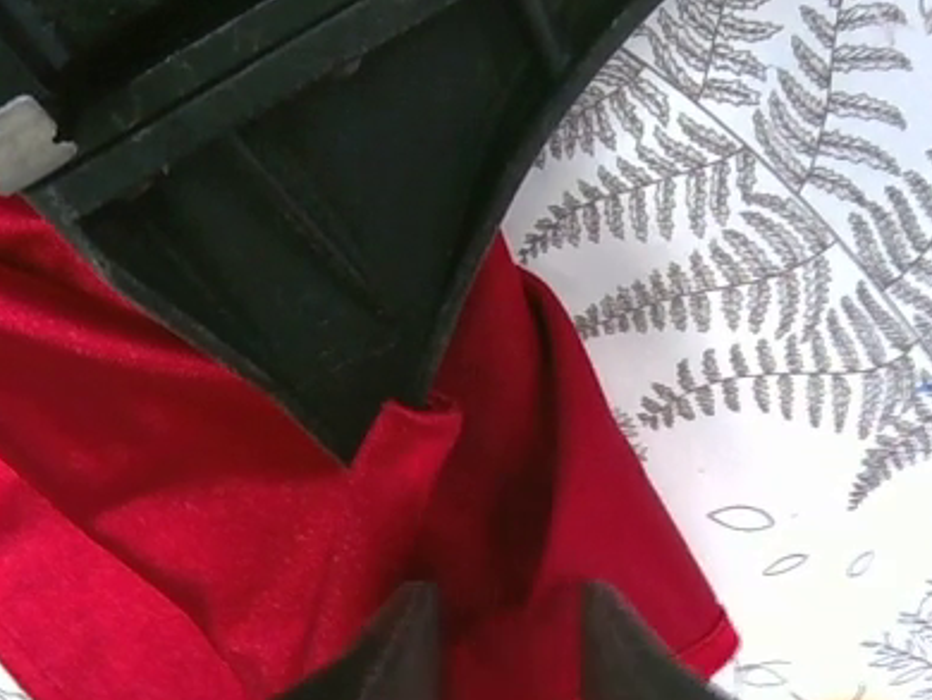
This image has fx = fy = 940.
In the gripper's forward direction, the gap from the tips to the red cloth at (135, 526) measures 3.0cm.
The TCP must translate sideways to align with the red cloth, by 7.3cm left.
